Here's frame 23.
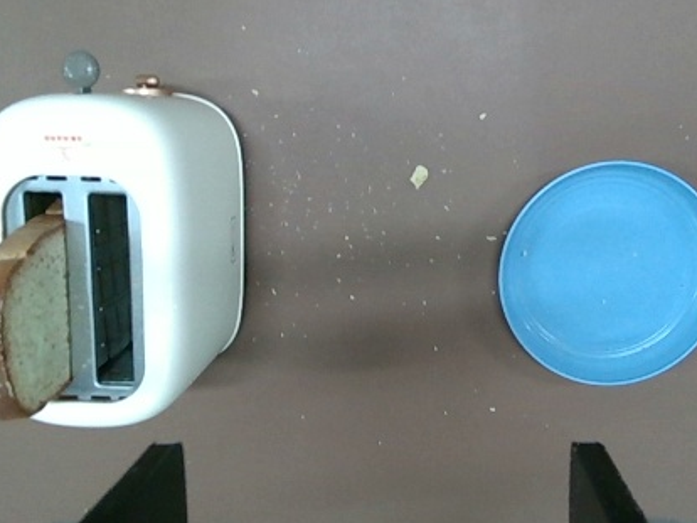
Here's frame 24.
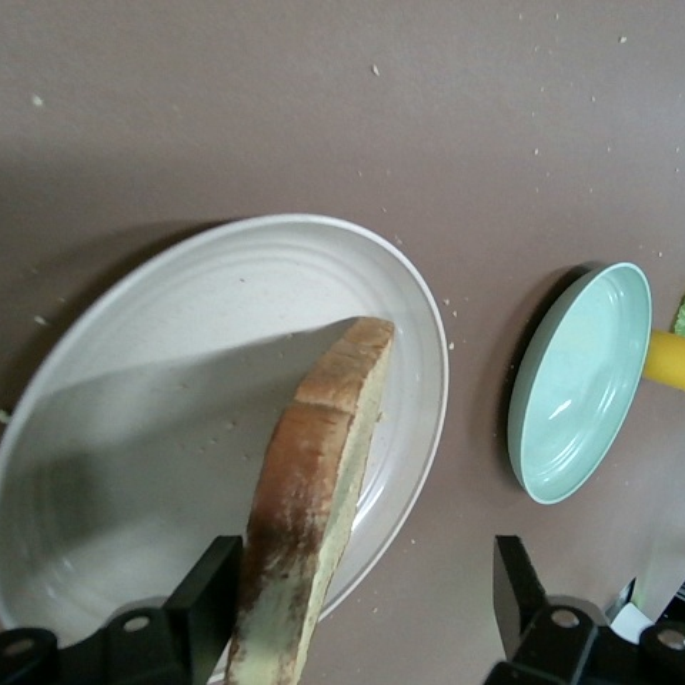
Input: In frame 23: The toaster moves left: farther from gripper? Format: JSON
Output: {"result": true}
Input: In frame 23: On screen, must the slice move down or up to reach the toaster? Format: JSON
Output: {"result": "up"}
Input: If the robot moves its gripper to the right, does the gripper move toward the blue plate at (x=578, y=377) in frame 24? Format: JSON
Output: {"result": true}
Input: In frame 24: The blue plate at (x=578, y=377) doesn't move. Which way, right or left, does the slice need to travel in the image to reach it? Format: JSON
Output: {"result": "right"}
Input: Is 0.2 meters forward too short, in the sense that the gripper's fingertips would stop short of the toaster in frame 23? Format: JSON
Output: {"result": true}
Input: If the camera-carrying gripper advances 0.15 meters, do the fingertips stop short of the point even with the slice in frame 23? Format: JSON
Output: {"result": true}
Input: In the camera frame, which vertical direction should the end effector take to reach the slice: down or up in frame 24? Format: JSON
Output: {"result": "up"}
